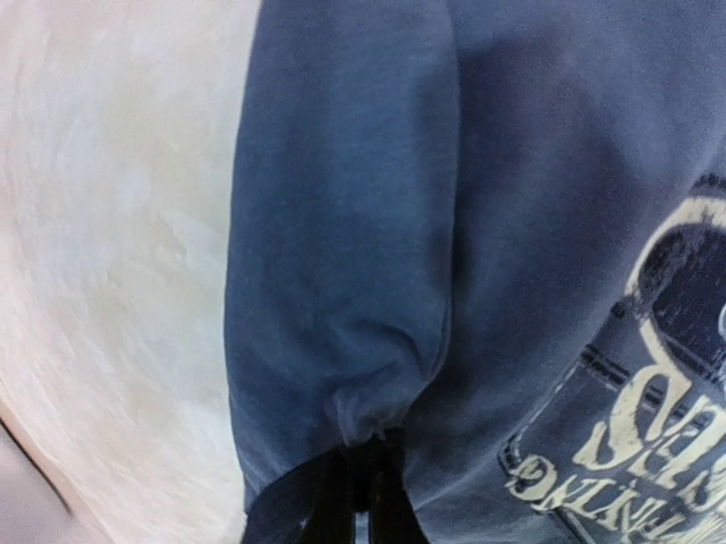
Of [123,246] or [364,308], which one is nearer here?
[364,308]

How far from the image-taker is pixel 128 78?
3.62 inches

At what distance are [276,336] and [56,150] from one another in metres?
0.107

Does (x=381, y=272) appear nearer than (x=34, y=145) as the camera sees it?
Yes

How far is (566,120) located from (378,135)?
4.1 cm

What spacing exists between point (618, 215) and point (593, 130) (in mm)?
20

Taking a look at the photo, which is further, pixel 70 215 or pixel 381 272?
pixel 70 215

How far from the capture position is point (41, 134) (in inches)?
4.14

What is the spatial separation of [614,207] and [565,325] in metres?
0.030

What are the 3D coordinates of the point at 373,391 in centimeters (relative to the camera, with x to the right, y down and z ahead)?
(0.3, 3.1, 9.1)

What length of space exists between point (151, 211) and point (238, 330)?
0.148 ft

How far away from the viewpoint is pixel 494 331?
0.087 m

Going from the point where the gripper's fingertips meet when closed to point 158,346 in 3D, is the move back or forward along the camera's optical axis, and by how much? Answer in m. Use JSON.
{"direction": "forward", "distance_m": 0.028}

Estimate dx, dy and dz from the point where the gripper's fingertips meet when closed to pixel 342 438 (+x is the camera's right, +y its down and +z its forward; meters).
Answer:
(-0.005, -0.007, 0.004)

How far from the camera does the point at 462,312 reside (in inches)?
3.45

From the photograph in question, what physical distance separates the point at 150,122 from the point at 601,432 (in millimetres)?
157

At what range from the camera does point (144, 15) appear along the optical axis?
0.085 meters

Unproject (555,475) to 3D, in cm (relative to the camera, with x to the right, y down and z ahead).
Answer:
(6.0, 6.4, 9.6)

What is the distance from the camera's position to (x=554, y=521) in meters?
0.106

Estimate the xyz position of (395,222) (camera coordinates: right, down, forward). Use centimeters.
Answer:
(0.7, -0.9, 8.2)

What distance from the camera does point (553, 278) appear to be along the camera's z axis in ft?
0.262

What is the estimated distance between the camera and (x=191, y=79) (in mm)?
89

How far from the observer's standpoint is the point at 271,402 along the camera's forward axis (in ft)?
0.334

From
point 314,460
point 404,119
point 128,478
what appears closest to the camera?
point 404,119

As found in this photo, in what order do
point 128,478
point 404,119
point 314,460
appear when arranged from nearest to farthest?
point 404,119
point 314,460
point 128,478

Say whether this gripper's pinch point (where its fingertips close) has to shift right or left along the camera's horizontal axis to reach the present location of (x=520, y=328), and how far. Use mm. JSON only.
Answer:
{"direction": "right", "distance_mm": 37}

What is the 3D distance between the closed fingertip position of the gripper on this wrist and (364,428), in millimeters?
11
